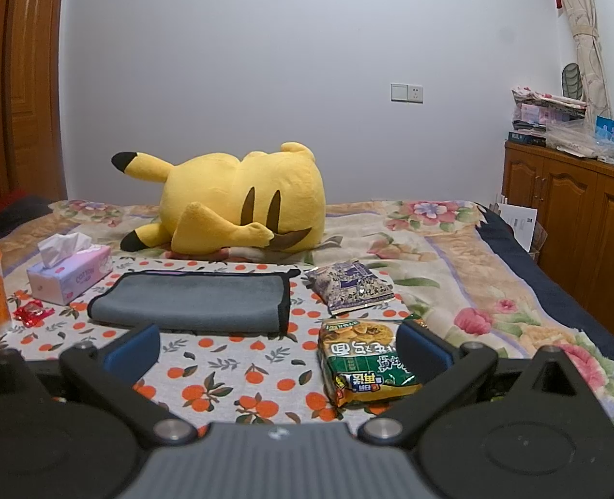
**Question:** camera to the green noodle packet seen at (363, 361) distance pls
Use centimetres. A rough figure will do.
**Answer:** approx. 37 centimetres

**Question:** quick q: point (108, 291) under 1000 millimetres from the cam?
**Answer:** yes

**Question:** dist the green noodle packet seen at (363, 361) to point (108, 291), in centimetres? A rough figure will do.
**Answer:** approx. 43 centimetres

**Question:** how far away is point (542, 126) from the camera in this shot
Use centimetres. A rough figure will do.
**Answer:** approx. 140 centimetres

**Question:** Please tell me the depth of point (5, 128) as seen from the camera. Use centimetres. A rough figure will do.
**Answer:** approx. 78 centimetres

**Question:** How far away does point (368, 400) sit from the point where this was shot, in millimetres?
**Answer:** approx. 346 millimetres

